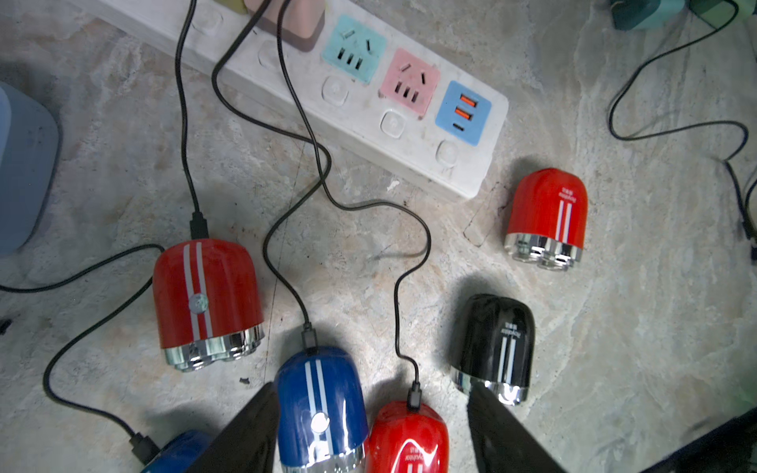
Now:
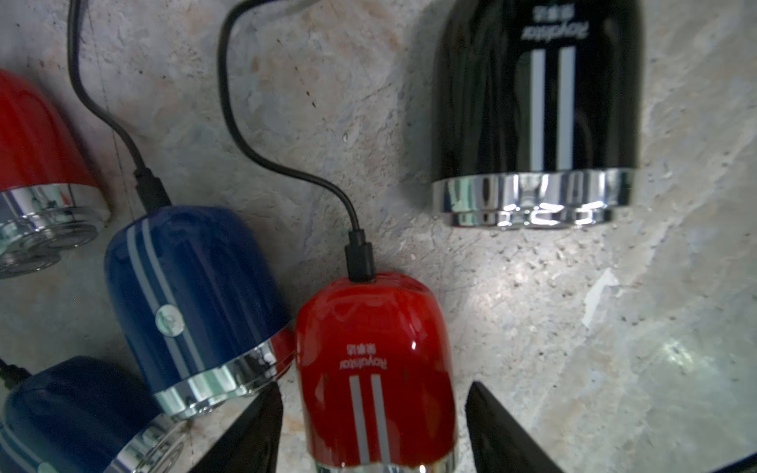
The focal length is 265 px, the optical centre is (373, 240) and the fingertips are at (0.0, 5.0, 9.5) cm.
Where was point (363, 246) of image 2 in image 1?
[418, 392]
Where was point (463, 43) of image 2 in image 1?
[478, 318]
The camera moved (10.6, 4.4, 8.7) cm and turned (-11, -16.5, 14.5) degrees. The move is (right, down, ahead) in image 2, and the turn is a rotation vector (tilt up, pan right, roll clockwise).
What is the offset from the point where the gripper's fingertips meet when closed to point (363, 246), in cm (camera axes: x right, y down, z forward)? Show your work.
In image 1: (418, 392)
Lens distortion: small
Without the rotation = (418, 392) rotated by (11, 16.5, -14.5) degrees = (528, 318)
Disparity in x = 528 - 363 = 165 px
Pixels from centre = 528 - 373 = 155 px
Depth = (focal length * move right - pixels from centre * move ahead) / disparity = (265 * 10.6 - 155 * 8.7) / 165 = (2809 - 1348.5) / 165 = 1460.5 / 165 = 8.9 cm
Right of the camera = (x - centre x) * depth / focal length = (363 - 373) * 8.9 / 265 = -0.3 cm
Down from the camera = (y - centre y) * depth / focal length = (246 - 240) * 8.9 / 265 = 0.2 cm
From the fingertips = (right, down, depth) - fingertips = (-0.3, 0.2, 8.9) - (0.0, 5.0, 9.5) = (-0.3, -4.8, -0.6) cm
Between the fingers? no
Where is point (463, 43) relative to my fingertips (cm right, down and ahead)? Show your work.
In image 1: (478, 318)
Lens distortion: small, but non-square pixels can throw off triangulation
Depth by eye ~ 7.5 cm
Right of the camera ~ 2.6 cm
Down from the camera ~ -5.3 cm
From the fingertips = (right, down, depth) - fingertips = (2.6, -5.3, 7.5) - (0.0, 5.0, 9.5) = (2.6, -10.3, -2.0) cm
Between the fingers? no
